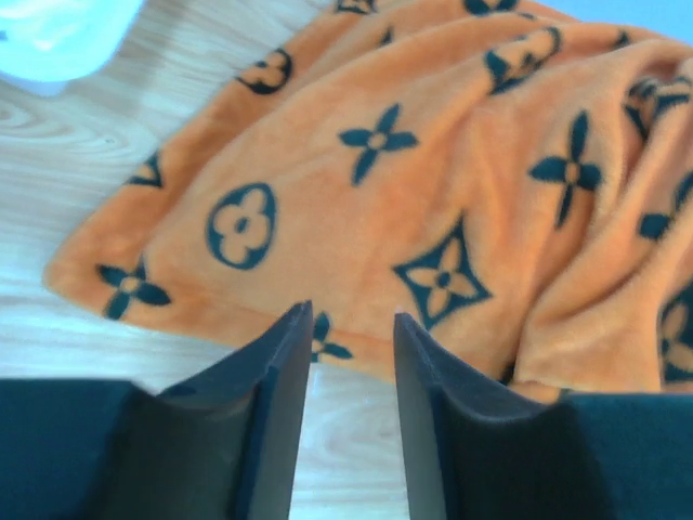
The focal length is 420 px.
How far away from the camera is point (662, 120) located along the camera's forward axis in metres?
0.23

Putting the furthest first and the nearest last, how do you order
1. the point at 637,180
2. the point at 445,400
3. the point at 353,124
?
the point at 353,124 > the point at 637,180 > the point at 445,400

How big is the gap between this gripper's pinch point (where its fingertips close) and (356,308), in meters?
0.12

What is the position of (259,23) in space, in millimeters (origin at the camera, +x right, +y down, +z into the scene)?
(-85, -219, 382)

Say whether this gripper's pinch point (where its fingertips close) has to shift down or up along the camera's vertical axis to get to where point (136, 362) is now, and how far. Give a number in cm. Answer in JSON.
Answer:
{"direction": "down", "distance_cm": 5.0}

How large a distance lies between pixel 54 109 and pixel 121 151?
0.160 feet

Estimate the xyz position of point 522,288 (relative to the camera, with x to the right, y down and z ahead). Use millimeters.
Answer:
(96, 14, 239)

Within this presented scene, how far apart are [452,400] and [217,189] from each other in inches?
10.31

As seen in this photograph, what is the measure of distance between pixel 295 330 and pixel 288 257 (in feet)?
0.54

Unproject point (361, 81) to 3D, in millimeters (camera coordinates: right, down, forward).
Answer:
(5, -123, 284)

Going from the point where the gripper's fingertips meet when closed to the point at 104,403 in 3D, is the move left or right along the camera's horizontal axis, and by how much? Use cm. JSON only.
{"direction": "left", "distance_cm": 1.9}

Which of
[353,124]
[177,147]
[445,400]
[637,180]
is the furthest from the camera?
[177,147]

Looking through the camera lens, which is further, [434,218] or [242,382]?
[434,218]

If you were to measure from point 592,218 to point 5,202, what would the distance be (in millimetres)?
360

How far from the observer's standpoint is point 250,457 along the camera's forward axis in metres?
0.07

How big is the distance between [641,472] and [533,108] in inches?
9.90

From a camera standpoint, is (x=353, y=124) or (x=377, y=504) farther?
(x=377, y=504)

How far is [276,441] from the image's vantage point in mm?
90

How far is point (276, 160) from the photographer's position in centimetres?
28.7

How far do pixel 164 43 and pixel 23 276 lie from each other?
0.678 feet

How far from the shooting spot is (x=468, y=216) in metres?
0.25

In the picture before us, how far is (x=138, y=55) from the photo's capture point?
0.33 metres

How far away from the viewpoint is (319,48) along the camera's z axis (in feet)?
1.23

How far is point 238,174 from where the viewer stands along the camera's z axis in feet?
0.96

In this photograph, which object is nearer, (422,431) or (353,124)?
(422,431)

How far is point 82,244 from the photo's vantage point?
0.28 meters

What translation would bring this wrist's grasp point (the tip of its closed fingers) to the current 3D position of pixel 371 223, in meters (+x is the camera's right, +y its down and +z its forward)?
(0.012, -0.043, 0.112)
